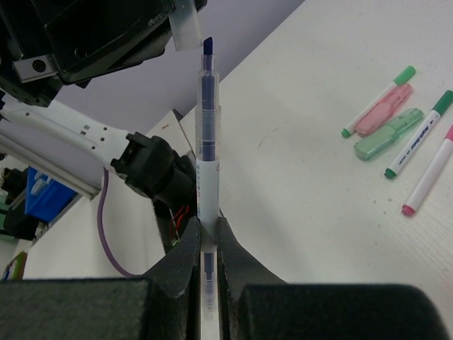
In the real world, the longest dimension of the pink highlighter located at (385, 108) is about nine centimetres.
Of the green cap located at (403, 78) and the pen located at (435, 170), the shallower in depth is the pen.
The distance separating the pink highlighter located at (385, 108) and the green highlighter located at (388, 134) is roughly four centimetres.
